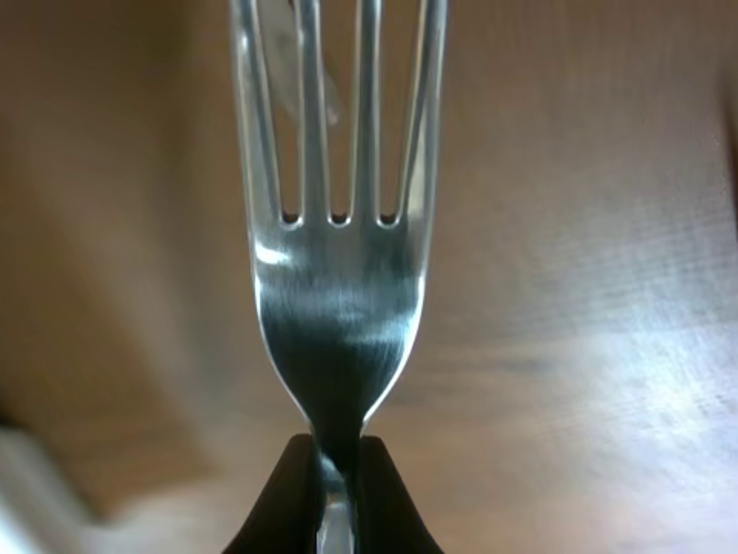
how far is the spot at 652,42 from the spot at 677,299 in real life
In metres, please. I get 0.085 metres.
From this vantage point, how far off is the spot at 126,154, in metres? Its depth is about 0.169 metres.
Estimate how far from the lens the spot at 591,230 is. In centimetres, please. It's roughly 17.0 centimetres from the lens.
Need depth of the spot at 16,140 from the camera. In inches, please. It's 6.6 inches away.
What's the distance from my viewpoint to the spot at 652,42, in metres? That's 0.147 metres.
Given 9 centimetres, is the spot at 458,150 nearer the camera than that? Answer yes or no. no
